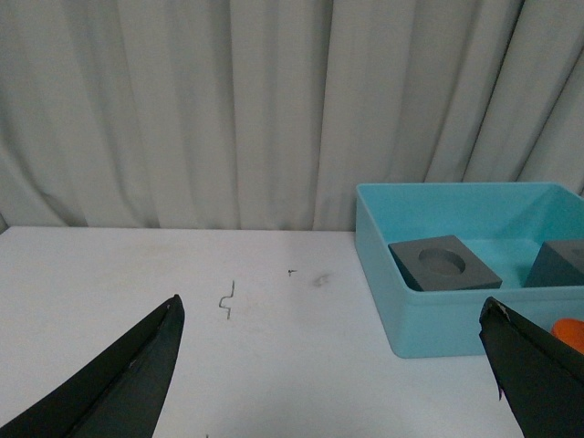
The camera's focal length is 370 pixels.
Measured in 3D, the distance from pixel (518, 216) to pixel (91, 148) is 26.0 inches.
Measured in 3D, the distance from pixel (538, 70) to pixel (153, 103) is 19.6 inches.
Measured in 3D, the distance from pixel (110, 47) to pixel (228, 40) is 5.8 inches.
